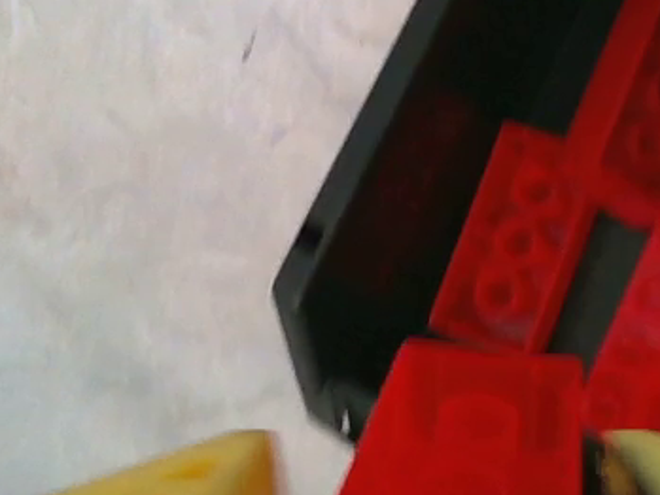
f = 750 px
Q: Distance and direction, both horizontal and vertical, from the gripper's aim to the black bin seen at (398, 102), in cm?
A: 1.0 cm to the left; 1.2 cm up
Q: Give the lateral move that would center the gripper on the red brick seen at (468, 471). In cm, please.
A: 0.3 cm to the right
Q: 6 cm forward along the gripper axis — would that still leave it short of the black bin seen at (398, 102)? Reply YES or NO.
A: YES
